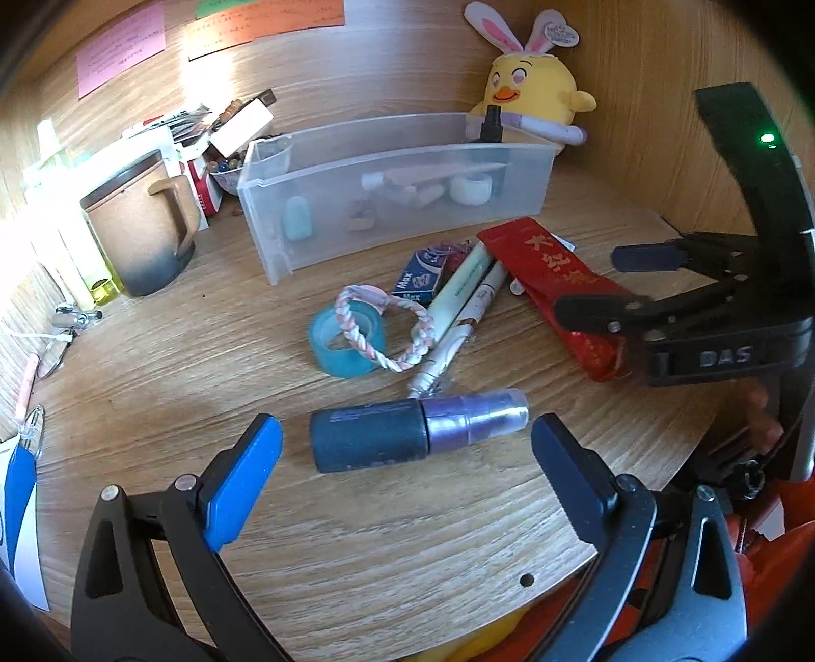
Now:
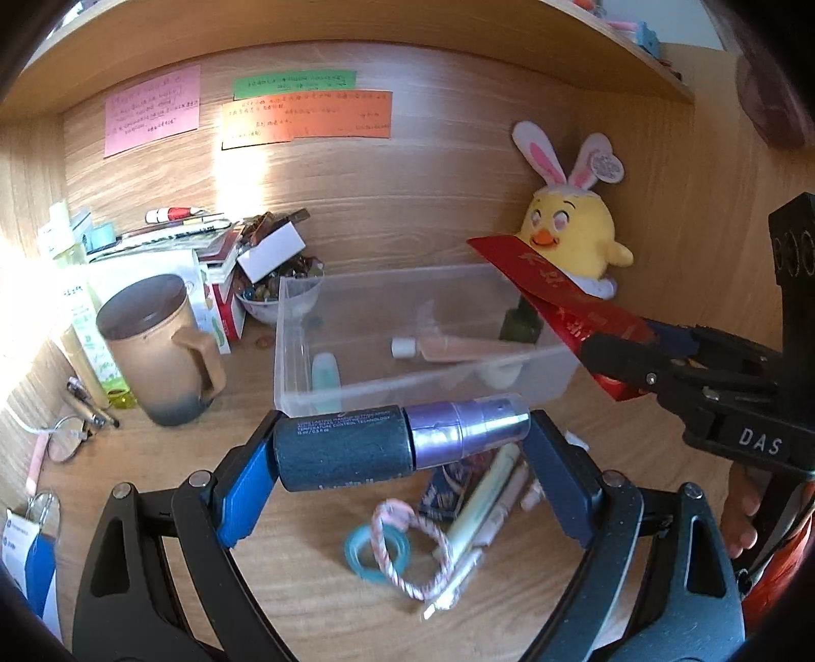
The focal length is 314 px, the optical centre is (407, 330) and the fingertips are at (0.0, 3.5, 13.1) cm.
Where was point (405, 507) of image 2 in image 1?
[377, 290]
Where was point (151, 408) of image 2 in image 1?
[129, 276]
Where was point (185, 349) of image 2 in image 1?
[161, 198]
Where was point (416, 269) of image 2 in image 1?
[380, 118]
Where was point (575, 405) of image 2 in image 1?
[556, 222]
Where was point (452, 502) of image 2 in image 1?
[429, 281]
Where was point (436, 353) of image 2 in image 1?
[405, 178]
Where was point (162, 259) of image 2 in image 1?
[140, 141]
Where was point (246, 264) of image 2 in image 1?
[218, 142]
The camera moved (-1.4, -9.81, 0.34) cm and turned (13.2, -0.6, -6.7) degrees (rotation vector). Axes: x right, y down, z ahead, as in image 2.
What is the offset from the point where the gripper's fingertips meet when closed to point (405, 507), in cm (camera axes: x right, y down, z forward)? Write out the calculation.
Match in image 1: (377, 290)
Lens distortion: too large to triangulate
Depth ≈ 18.0 cm
Right of the camera ≈ -0.1 cm
Down from the camera ≈ 11.4 cm
Offset = (right, down, depth) - fingertips = (-0.1, 11.4, 18.0) - (0.0, 3.5, 13.1) = (-0.1, 7.9, 4.9) cm
Would the fingertips close on that exact spot? no
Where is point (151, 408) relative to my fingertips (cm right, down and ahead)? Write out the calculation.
Match in image 1: (129, 276)
Lens distortion: too large to triangulate
Depth ≈ 19.6 cm
Right of the camera ≈ -22.0 cm
Down from the camera ≈ 6.7 cm
Offset = (right, down, depth) - fingertips = (-22.0, 6.7, 19.6) - (0.0, 3.5, 13.1) = (-22.0, 3.2, 6.5) cm
Would the fingertips close on that exact spot? no
